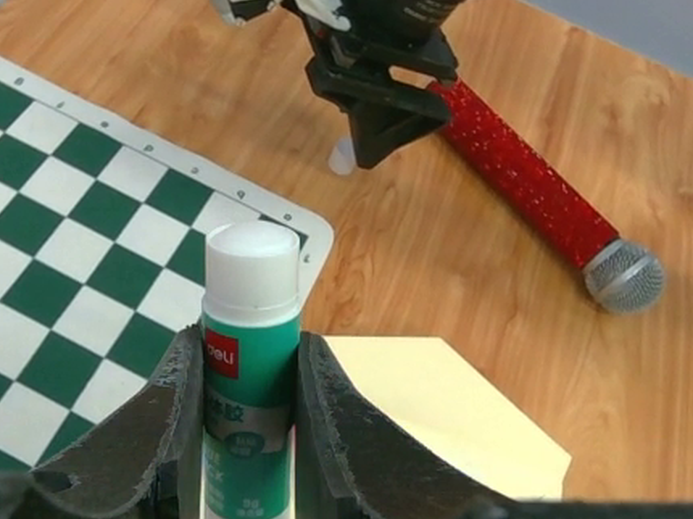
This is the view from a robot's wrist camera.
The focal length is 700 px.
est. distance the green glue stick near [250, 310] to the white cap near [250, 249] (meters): 0.01
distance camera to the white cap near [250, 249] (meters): 0.12
